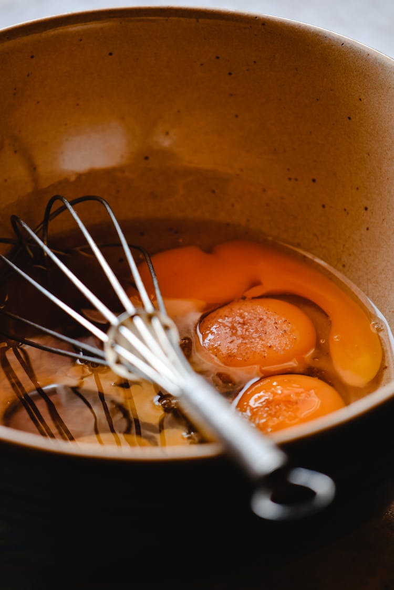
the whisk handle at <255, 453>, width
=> about 10 millimeters
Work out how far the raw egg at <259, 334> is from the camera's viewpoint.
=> about 346 millimeters
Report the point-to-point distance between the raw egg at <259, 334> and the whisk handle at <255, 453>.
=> about 141 millimeters
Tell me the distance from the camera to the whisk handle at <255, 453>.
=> about 208 millimeters
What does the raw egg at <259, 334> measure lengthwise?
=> about 44 millimeters
